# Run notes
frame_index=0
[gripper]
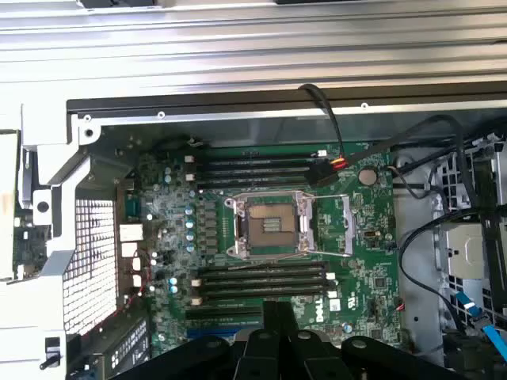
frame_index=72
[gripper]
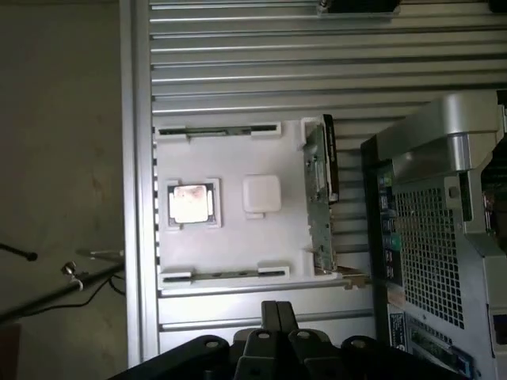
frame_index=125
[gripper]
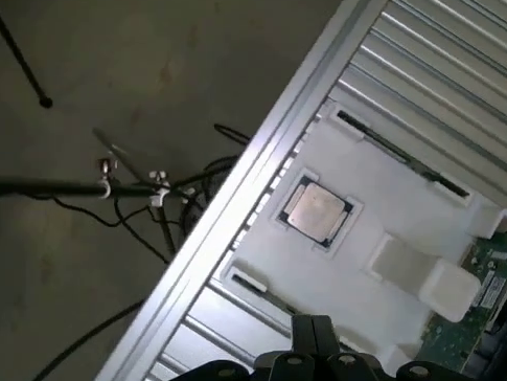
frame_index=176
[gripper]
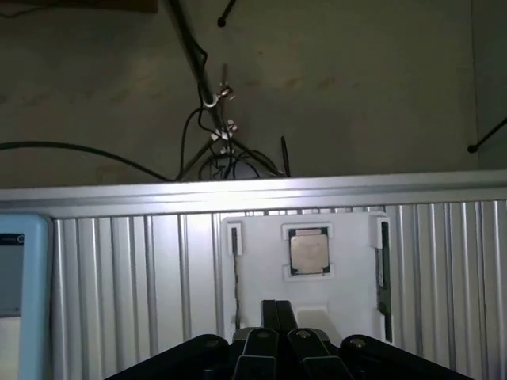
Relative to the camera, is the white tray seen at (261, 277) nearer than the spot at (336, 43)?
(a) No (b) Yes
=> b
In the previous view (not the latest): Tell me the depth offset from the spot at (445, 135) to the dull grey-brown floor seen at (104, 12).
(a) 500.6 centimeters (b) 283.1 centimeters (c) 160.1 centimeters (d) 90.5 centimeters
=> d
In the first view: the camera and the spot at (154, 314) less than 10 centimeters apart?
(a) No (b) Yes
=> a
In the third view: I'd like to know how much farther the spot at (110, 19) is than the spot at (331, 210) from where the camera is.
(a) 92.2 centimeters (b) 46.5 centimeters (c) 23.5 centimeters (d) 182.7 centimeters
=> a
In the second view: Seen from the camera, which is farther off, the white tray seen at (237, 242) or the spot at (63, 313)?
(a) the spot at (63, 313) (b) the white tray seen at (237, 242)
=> a
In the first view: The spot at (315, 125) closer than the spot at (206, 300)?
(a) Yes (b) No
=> a
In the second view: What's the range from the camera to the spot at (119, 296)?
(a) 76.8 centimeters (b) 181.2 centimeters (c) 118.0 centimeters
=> c
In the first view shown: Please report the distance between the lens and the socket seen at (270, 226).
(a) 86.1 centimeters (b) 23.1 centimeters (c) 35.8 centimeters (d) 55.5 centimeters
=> c
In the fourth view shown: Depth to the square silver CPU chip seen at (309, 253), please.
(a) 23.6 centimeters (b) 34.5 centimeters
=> b
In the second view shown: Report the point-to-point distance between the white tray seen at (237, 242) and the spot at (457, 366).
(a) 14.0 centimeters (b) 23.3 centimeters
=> b
